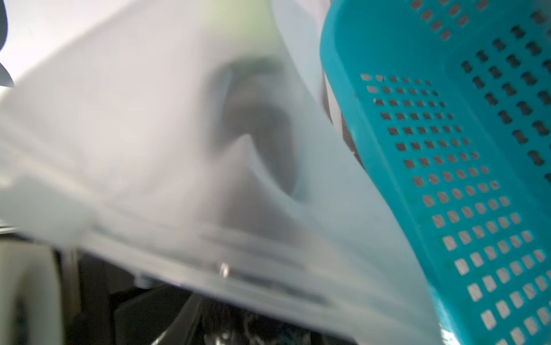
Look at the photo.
<question>The spot at x=354, y=79 is how far from the camera?
(A) 12.8cm
(B) 19.9cm
(C) 8.2cm
(D) 31.0cm</question>
<answer>A</answer>
<question>Tell me if the spot at x=434, y=15 is nearer to the camera than 9.1cm.
(A) No
(B) Yes</question>
<answer>A</answer>
<question>What's the camera depth reading for the spot at x=462, y=132?
(A) 27.8cm
(B) 14.6cm</question>
<answer>B</answer>
<question>Can you tell how far the spot at x=421, y=48 is from the camera?
(A) 15.5cm
(B) 11.0cm</question>
<answer>A</answer>
<question>Let me know the depth of the spot at x=392, y=53.
(A) 22.0cm
(B) 10.2cm
(C) 14.9cm</question>
<answer>C</answer>
<question>Distance of the spot at x=225, y=277 from the lens?
(A) 18.1cm
(B) 9.5cm</question>
<answer>B</answer>
